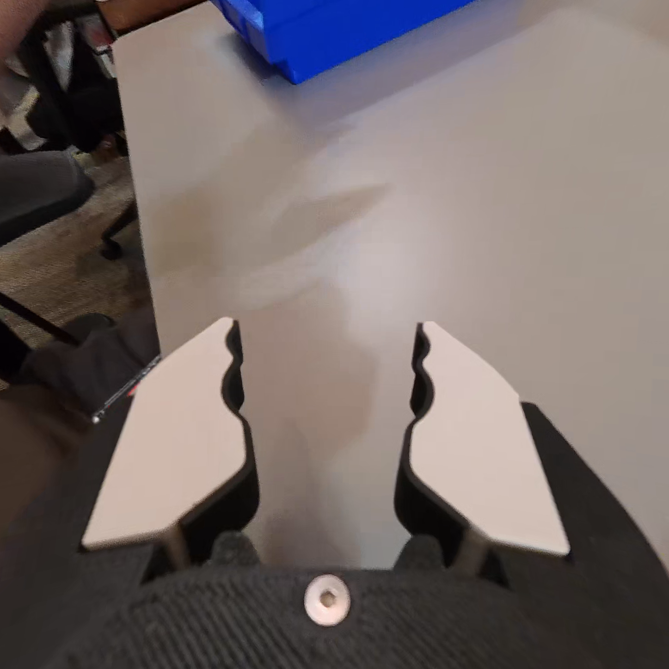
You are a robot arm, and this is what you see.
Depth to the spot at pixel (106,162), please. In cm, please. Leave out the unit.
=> 173.9
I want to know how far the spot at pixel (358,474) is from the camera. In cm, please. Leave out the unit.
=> 17.7
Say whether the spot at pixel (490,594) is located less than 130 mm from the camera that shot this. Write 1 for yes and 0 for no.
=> 1
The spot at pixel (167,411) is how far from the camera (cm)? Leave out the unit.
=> 8.5
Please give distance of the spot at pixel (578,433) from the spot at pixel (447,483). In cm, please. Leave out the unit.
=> 13.4
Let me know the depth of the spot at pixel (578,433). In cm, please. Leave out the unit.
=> 17.0
